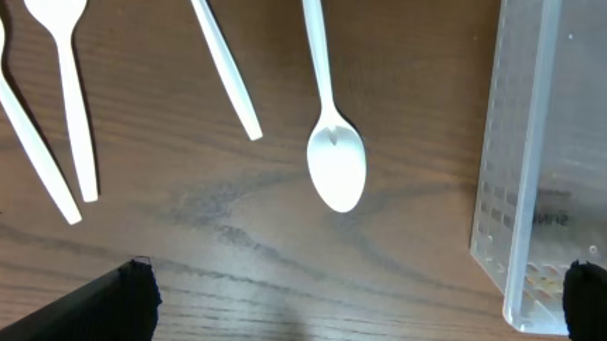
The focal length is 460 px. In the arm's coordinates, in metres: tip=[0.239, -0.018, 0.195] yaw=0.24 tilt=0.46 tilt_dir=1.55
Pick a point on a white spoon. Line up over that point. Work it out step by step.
White spoon: at (338, 167)
Where the gripper would land: (312, 173)
Gap right in the picture ≈ 0.017 m
Gap up in the picture ≈ 0.004 m
Picture right, in the arm's axes = (cos(yaw), sin(yaw)) = (cos(0.24), sin(0.24)) = (0.971, 0.238)
Picture up, in the arm's axes = (-sin(yaw), cos(yaw)) = (-0.238, 0.971)
Move = gap right × picture right + gap up × picture up = 0.017 × (0.971, 0.238) + 0.004 × (-0.238, 0.971) = (0.016, 0.008) m
Goal = tip + move = (0.239, -0.018) + (0.016, 0.008) = (0.255, -0.010) m
Length of the move = √(0.016² + 0.008²) = 0.018 m
Lined up before moving (within 0.02 m)? 0.018 < 0.02, so yes
